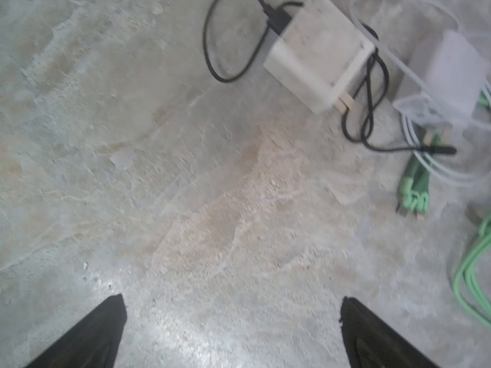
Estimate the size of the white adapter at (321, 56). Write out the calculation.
Actual span: about 5.9 cm
Edge pixels: (287, 25), (352, 84)
Span in pixels = sqrt((352 - 287)^2 + (84 - 25)^2) = 88 px
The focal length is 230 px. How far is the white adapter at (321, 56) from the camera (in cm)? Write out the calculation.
Depth = focal length * actual span / span in pixels = 230 * 5.9 / 88 = 15.4 cm
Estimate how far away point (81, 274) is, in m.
0.175
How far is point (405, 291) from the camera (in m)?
0.201
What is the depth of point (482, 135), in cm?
20.9
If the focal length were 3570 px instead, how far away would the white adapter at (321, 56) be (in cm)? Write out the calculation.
Depth = focal length * actual span / span in pixels = 3570 * 5.9 / 88 = 239.4 cm
